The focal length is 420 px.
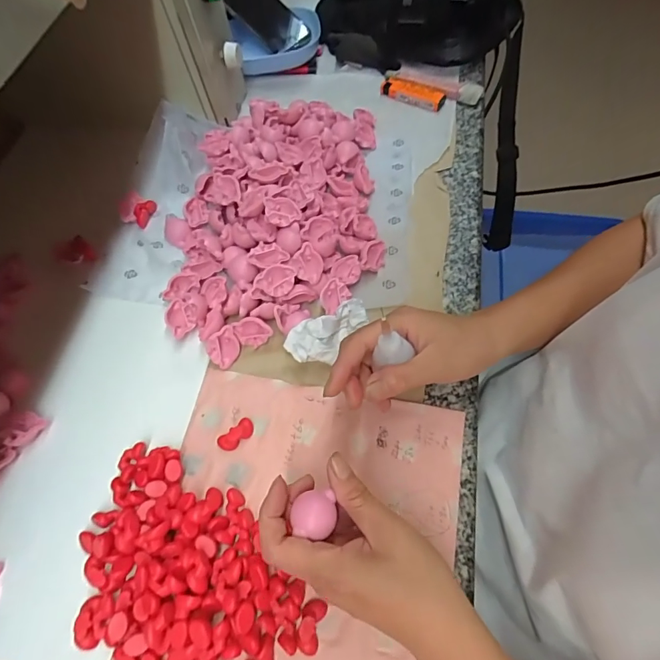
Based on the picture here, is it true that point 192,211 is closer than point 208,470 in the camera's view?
No

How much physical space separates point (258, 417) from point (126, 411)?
0.132 meters

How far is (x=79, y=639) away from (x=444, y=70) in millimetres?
669

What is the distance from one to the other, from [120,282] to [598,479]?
1.388 feet

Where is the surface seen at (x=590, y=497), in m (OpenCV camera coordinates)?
(0.152, 0.097, 0.245)

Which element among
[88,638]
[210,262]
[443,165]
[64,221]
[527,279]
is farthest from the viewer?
[527,279]

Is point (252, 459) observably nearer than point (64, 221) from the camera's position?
Yes

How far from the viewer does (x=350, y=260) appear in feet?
1.343

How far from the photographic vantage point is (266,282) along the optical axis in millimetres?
379

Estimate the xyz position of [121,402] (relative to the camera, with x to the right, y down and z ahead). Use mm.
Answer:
(-194, 68, 392)

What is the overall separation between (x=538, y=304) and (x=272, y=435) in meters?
0.245

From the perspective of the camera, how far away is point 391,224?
437mm

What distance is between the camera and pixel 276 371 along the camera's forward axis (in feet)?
1.239

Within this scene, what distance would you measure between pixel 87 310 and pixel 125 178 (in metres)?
0.355

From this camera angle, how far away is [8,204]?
63.3cm

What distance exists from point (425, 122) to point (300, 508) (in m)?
0.451

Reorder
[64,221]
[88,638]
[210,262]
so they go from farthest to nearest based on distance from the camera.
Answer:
[64,221]
[210,262]
[88,638]

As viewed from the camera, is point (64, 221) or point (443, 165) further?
point (64, 221)

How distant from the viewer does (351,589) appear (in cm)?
23.3

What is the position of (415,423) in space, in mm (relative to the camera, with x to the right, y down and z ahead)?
(70, 77, 345)

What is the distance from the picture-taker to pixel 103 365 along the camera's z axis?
387 mm

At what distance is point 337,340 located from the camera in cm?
36.9

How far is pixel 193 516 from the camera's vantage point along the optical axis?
309 mm
